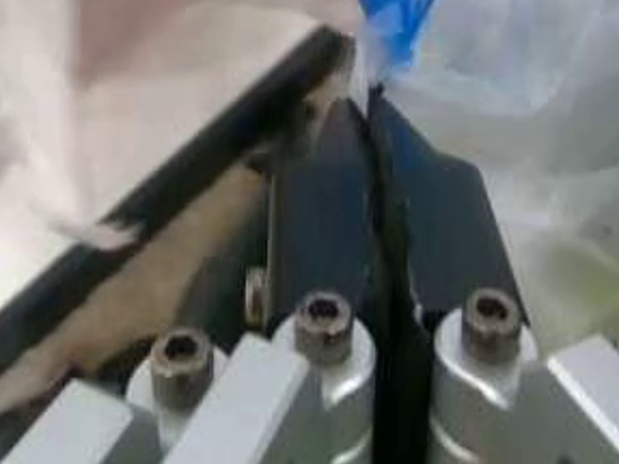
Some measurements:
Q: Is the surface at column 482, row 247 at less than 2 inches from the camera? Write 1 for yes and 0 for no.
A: 0
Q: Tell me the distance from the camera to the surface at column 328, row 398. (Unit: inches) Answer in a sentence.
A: The depth of the surface at column 328, row 398 is 3.5 inches.
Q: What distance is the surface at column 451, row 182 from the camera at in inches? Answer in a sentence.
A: The surface at column 451, row 182 is at a depth of 4.6 inches.
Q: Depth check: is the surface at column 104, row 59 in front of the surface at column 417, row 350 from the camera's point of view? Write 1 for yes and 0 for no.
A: 0
